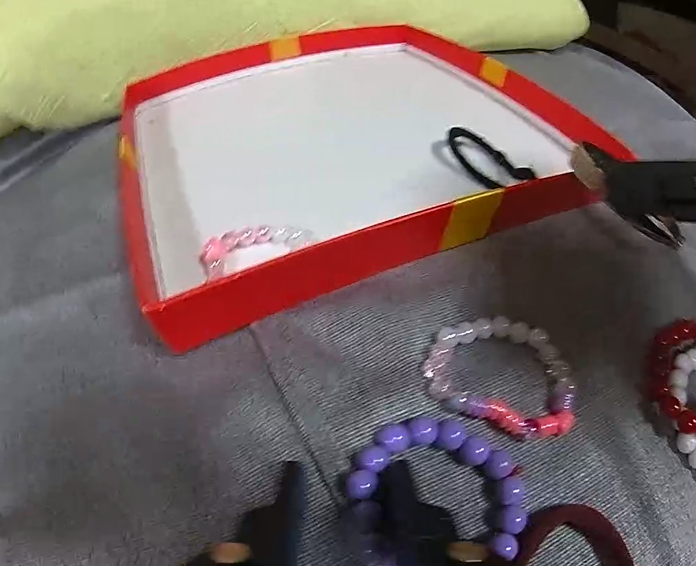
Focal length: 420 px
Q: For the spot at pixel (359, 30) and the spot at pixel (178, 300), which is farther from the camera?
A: spot at pixel (359, 30)
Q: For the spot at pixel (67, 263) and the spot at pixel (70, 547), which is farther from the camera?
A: spot at pixel (67, 263)
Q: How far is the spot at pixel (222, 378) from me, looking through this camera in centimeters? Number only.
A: 14
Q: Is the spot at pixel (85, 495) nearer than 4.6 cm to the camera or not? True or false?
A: False
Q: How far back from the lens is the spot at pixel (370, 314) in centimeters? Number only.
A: 16
